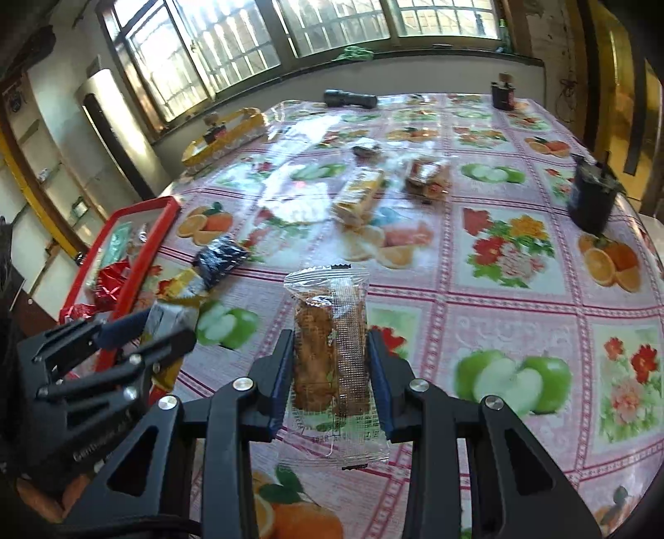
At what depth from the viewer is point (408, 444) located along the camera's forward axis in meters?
0.116

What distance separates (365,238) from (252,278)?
4.38 inches

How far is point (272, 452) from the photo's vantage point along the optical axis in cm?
13.0

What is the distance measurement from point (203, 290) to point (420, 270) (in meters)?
0.201

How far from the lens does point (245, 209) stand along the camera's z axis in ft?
1.046

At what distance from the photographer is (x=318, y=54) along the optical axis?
1.010 m

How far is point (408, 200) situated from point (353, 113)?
14.71 inches

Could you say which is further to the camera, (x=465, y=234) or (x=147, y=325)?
(x=465, y=234)

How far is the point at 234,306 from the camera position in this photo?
219 mm

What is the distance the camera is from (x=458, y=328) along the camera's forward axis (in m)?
0.152

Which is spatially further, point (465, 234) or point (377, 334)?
point (465, 234)

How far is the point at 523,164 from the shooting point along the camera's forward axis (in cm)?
23.8

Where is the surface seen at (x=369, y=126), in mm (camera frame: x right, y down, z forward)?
(76, -277, 417)

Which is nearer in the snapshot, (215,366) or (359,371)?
(359,371)

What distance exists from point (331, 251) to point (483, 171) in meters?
0.212

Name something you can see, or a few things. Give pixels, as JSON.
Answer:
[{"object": "clear-wrapped biscuit bar", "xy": [333, 353]}]

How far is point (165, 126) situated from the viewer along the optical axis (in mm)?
1552

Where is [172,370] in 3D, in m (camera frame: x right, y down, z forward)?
(-0.085, 0.052, 0.113)
